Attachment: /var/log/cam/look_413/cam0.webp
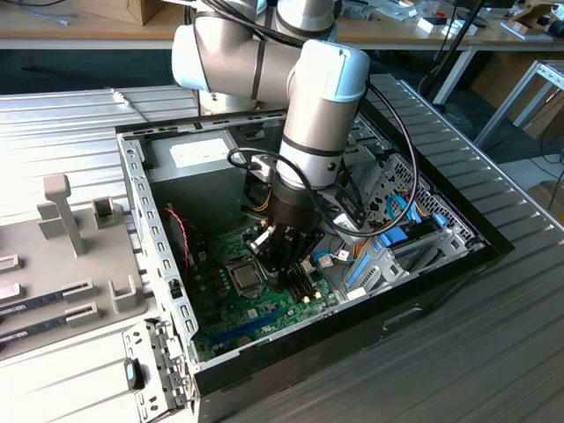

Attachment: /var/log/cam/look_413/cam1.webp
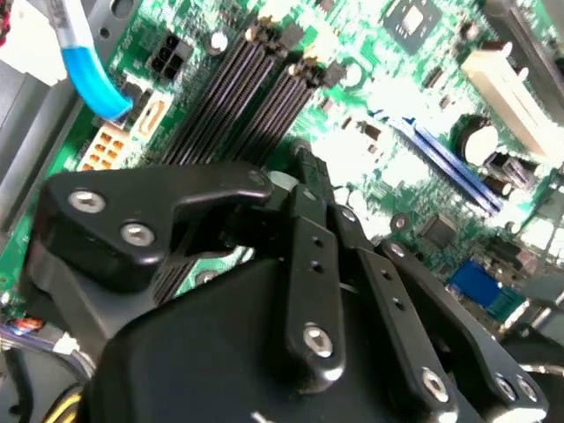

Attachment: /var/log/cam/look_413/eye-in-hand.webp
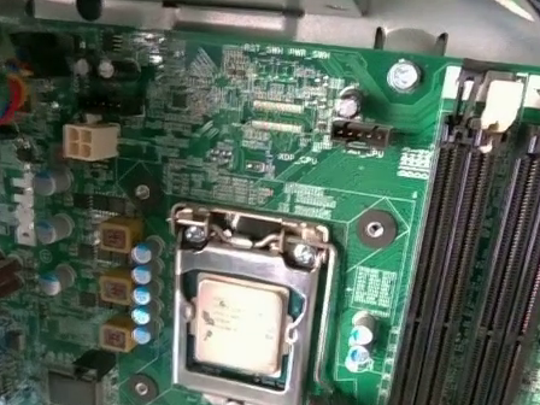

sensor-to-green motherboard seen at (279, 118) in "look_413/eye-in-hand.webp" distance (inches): 6
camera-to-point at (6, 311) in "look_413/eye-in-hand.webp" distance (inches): 7
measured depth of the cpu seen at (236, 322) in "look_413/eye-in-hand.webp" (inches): 6
